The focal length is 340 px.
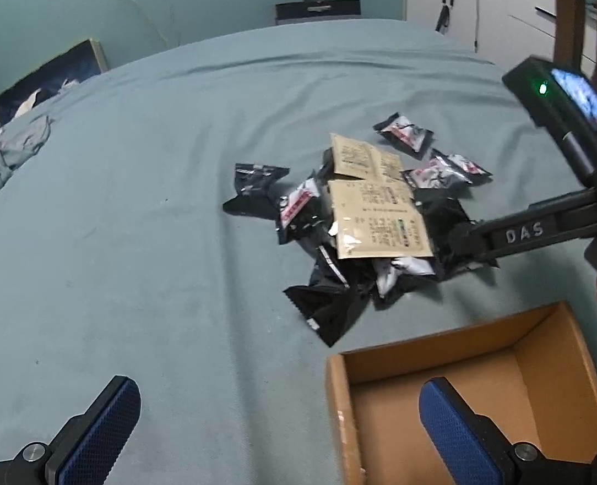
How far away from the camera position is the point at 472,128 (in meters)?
0.432

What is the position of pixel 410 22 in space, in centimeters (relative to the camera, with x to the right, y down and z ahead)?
(33.8, -67.0, 83.0)

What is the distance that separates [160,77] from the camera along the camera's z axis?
63.3 cm

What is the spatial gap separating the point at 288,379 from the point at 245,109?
40.1 centimetres

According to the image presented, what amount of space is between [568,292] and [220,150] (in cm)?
43.4

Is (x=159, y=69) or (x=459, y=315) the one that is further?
(x=159, y=69)

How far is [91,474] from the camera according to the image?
0.060 m

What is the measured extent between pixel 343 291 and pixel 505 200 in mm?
237

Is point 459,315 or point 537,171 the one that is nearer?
point 459,315

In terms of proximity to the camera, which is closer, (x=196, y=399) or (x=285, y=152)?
(x=196, y=399)

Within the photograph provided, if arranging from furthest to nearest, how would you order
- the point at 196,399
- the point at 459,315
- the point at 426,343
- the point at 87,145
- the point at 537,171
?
the point at 87,145 → the point at 537,171 → the point at 459,315 → the point at 196,399 → the point at 426,343

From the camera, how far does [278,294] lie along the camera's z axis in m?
0.280

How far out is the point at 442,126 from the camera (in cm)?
43.2

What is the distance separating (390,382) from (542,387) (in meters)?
0.126

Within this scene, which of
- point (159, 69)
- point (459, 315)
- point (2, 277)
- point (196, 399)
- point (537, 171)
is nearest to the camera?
point (196, 399)

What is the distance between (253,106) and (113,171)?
22.7 centimetres

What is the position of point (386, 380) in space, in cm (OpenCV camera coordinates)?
(6.7, 10.0, 23.1)

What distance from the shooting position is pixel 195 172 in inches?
15.52

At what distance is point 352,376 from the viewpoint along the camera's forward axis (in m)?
0.206

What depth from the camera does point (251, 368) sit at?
24.0 centimetres

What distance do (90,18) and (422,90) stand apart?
165.3 cm

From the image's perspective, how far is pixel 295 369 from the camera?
0.239 meters

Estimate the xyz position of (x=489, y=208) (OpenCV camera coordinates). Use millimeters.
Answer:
(209, -42, 330)
